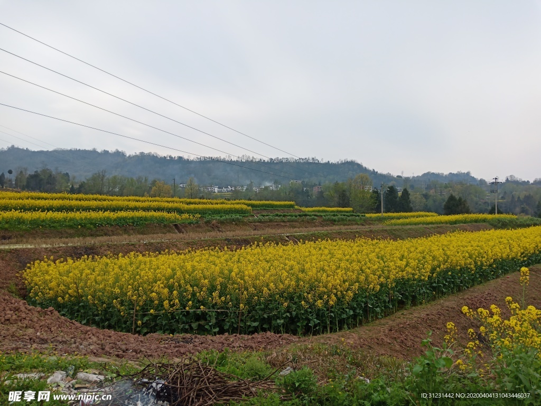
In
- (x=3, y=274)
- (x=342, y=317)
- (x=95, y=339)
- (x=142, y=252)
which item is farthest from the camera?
(x=142, y=252)

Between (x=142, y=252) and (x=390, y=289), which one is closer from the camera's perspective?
(x=390, y=289)

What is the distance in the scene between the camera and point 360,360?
555 centimetres

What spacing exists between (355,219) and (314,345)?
4171cm

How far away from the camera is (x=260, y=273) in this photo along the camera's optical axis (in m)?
9.24

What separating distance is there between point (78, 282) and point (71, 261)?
262cm

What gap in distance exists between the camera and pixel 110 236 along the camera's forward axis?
21781 millimetres

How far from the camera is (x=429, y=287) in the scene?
1184 cm

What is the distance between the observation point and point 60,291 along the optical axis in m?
10.1

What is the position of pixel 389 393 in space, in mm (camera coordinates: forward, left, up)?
(4246, -1394, -2238)

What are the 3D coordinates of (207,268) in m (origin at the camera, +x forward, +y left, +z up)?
(9.95, 1.74, -1.81)

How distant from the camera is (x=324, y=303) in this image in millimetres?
8594

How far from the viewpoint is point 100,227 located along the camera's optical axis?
75.7 ft

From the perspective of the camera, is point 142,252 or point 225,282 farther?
point 142,252

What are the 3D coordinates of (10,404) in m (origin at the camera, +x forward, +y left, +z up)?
(3.76, 2.70, -2.10)

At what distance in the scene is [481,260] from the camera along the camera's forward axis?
14.4m

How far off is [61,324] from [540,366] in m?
8.78

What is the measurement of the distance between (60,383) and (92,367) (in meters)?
0.69

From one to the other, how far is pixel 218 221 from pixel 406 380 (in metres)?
27.4

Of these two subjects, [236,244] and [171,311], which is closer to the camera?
[171,311]

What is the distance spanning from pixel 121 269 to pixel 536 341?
1042 centimetres

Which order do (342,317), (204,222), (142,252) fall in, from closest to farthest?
1. (342,317)
2. (142,252)
3. (204,222)

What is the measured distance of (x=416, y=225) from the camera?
1455 inches
